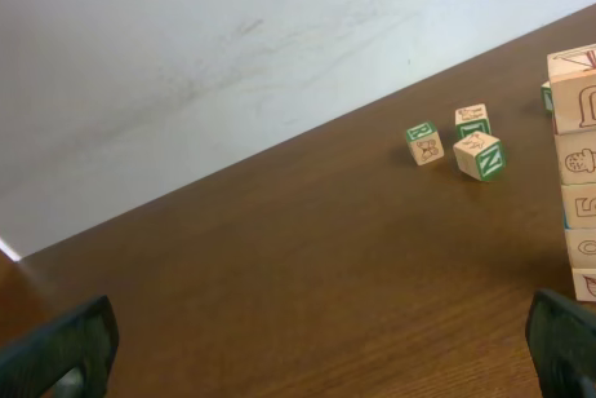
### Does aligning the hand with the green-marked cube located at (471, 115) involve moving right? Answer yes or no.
yes

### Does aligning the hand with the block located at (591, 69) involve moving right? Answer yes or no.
yes

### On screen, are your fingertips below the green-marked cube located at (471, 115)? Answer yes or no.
yes

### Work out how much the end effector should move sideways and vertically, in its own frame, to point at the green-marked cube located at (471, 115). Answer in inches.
right: 5.8 in, down: 2.6 in

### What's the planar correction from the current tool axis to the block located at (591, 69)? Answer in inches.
right: 4.5 in, up: 1.3 in

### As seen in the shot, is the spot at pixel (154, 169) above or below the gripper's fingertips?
above

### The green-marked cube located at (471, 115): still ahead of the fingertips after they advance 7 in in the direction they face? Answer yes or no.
yes

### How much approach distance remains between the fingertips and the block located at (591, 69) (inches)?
4.1 in

